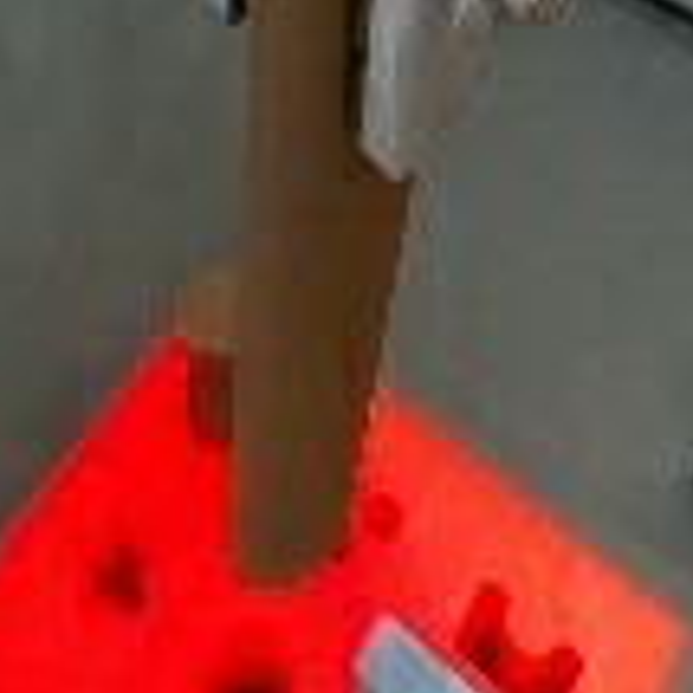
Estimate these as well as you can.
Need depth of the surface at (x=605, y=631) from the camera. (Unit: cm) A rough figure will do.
39 cm.
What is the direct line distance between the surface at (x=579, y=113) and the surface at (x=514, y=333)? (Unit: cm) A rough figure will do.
13 cm.
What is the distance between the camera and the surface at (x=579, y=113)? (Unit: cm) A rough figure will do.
59 cm.
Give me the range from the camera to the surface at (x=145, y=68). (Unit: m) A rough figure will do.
0.48 m.
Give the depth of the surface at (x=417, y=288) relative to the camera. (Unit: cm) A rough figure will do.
53 cm.
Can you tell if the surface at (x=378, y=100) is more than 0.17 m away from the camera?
Nope.
